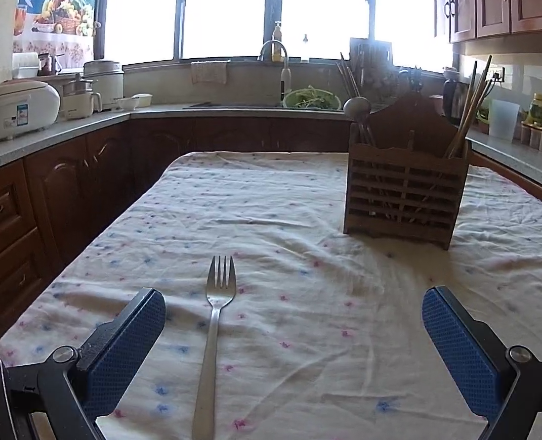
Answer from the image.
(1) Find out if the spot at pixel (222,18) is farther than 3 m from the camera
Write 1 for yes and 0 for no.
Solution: 0
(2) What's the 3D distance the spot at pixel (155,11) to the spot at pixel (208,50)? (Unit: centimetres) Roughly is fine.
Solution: Somewhere around 53 cm.
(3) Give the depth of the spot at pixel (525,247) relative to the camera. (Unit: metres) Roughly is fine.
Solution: The depth is 0.33 m.
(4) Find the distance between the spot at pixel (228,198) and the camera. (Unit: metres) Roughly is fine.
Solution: 0.49 m, roughly.
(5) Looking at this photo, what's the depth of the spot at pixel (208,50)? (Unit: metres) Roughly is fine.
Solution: It's about 1.88 m away.
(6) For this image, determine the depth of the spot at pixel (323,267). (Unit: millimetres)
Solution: I'd say 316 mm.
